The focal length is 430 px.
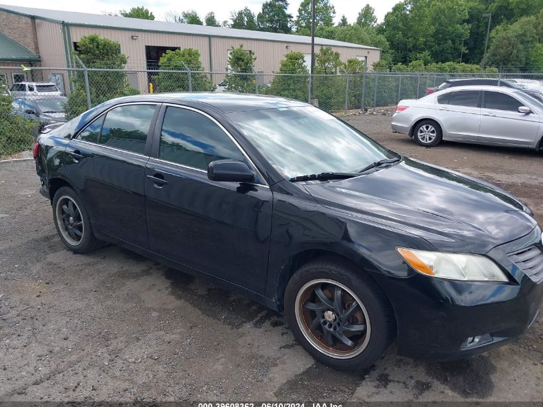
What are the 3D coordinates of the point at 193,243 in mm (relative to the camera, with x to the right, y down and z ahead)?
(-609, 311, 3371)

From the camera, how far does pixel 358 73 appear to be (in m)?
21.8

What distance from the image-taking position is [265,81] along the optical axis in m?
31.5

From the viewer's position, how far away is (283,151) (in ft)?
10.5

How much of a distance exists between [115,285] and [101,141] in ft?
4.53

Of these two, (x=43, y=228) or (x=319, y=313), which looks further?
(x=43, y=228)

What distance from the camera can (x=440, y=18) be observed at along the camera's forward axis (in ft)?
240

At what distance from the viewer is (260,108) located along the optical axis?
11.9ft

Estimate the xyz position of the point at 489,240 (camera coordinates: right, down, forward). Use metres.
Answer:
(1.29, 0.22, 2.52)

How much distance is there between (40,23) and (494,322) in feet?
108

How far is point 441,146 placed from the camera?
11.6 metres

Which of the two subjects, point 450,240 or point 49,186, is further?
point 49,186

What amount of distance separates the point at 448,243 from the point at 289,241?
3.16ft

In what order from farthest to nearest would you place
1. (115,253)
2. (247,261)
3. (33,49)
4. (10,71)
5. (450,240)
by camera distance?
(33,49)
(10,71)
(115,253)
(247,261)
(450,240)

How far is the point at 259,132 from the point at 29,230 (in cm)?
367

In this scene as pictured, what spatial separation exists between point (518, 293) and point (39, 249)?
4.61 meters

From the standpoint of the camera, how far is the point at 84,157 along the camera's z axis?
4199mm

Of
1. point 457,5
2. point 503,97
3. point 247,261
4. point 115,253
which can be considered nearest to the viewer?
point 247,261

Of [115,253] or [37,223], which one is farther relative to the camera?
[37,223]

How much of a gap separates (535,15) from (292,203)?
290ft

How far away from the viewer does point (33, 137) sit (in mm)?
10567

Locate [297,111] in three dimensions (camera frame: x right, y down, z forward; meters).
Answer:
(0.23, -0.82, 3.84)

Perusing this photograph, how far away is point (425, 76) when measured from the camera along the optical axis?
23.1 meters
